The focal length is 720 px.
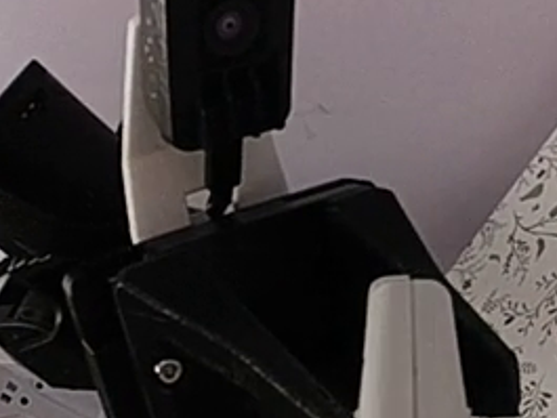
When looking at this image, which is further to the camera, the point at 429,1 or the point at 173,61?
the point at 429,1

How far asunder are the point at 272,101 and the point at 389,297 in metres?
0.083

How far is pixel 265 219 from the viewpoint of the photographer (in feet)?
0.647

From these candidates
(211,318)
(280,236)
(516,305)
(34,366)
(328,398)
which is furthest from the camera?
(516,305)

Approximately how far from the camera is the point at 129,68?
0.192 metres

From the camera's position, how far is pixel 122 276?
17.5 centimetres

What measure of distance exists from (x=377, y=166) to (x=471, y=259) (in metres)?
0.143

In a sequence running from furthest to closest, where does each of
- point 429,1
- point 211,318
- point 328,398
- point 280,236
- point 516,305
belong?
point 429,1, point 516,305, point 280,236, point 211,318, point 328,398

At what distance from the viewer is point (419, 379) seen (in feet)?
0.333

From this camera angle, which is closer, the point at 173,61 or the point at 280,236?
the point at 173,61

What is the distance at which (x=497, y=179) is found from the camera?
30.91 inches

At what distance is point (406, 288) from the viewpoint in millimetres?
132

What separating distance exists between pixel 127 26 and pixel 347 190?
555mm

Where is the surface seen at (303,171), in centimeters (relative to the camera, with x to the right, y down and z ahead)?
(2.6, -3.9, 75.5)

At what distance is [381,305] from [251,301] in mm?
75

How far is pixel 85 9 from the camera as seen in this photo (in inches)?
27.38

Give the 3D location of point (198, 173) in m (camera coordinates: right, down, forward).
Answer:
(-0.023, -0.011, 0.210)

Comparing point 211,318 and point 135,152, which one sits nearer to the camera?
point 211,318

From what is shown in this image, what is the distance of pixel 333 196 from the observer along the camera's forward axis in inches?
8.06

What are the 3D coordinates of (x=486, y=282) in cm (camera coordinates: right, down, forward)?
(19.7, 6.8, 65.8)

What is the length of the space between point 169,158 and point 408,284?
0.098 meters

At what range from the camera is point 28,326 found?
31.4cm

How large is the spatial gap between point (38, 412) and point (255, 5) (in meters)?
0.426
